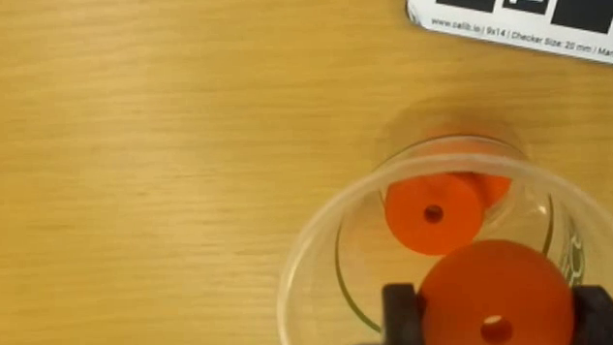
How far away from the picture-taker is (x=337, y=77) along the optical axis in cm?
26.7

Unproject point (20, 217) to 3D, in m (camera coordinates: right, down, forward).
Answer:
(-0.120, 0.020, 0.312)

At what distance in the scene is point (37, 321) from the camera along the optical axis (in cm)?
33.3

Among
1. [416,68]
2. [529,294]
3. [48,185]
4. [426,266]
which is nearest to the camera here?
[529,294]

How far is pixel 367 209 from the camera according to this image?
10.97 inches

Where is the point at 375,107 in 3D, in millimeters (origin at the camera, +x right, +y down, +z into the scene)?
(26, -24, 269)

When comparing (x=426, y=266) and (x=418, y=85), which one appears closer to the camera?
(x=418, y=85)

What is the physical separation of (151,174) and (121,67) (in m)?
0.044

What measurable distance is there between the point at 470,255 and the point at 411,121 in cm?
11.6

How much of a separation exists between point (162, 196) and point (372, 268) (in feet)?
0.299

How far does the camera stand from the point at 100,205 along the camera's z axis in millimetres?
304

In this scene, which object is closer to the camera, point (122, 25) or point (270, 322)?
point (122, 25)

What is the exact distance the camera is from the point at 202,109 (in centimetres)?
28.1

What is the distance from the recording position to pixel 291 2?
0.852 ft

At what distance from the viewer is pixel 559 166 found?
26.7 centimetres

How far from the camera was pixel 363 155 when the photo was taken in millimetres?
277

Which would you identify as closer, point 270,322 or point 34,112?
point 34,112

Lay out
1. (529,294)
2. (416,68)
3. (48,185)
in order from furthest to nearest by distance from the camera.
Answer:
(48,185), (416,68), (529,294)

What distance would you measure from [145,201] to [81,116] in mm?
41

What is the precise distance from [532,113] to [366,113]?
0.062 m

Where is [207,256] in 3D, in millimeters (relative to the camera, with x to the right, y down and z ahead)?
(-42, 36, 306)

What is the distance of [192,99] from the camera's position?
11.02 inches
